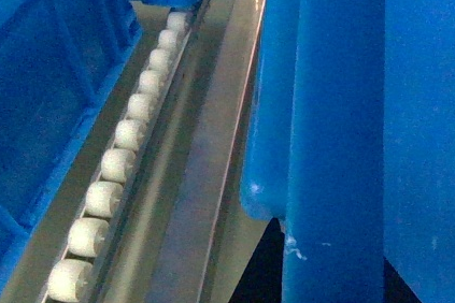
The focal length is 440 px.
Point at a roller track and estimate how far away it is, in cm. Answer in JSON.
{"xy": [119, 163], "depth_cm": 38.2}
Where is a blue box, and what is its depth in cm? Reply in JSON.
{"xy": [13, 61], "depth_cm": 29.9}
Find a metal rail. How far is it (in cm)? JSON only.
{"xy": [228, 138], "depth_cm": 35.3}
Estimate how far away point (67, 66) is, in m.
0.372
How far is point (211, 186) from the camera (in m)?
0.329
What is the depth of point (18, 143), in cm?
32.2
